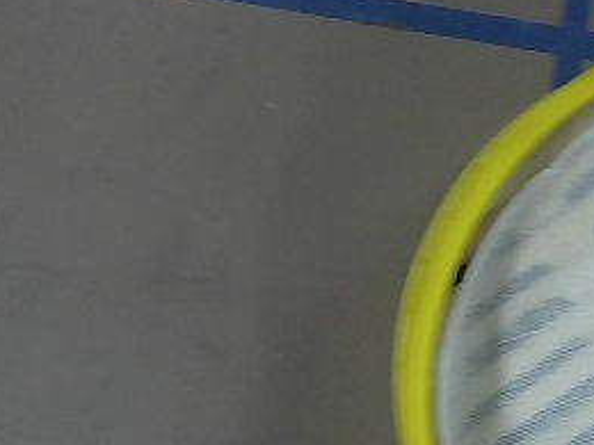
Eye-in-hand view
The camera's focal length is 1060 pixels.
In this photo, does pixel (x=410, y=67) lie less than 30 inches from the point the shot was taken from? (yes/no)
Yes

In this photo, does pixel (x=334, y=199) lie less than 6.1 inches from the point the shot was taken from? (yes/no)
No

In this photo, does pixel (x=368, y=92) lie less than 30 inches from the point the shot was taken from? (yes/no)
Yes

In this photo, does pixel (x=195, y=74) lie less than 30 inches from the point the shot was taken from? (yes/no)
Yes

